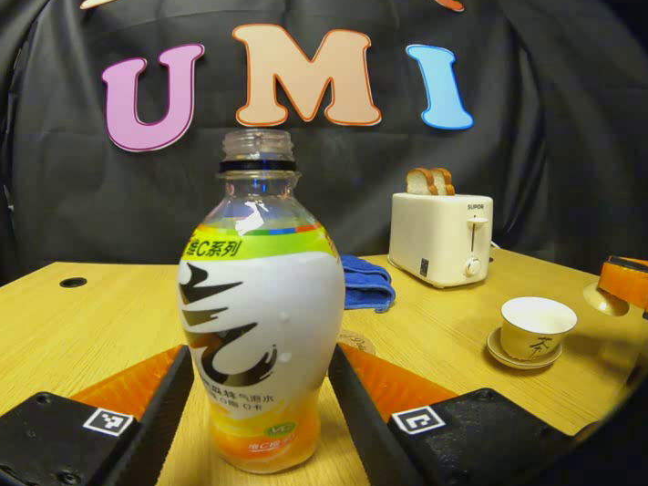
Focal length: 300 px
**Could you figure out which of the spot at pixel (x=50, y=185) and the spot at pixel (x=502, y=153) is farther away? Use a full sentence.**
Comparing the spot at pixel (x=50, y=185) with the spot at pixel (x=502, y=153), the object at greater depth is the spot at pixel (x=502, y=153).

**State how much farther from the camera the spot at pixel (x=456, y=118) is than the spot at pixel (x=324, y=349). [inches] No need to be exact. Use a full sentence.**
The depth of the spot at pixel (x=456, y=118) minus the depth of the spot at pixel (x=324, y=349) comes out to 23in.

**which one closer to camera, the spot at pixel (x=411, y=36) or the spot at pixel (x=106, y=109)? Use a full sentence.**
Between the spot at pixel (x=411, y=36) and the spot at pixel (x=106, y=109), the lens is nearest to the spot at pixel (x=106, y=109).

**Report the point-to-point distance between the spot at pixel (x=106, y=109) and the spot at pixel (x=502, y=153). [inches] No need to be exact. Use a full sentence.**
The Euclidean distance from the spot at pixel (x=106, y=109) to the spot at pixel (x=502, y=153) measures 43in.

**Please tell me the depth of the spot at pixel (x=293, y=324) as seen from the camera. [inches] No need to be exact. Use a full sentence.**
Relative to the camera, the spot at pixel (x=293, y=324) sits at a depth of 4in.

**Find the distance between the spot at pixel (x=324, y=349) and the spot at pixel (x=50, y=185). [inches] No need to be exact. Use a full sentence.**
A string stretched from the spot at pixel (x=324, y=349) to the spot at pixel (x=50, y=185) would measure 31in.

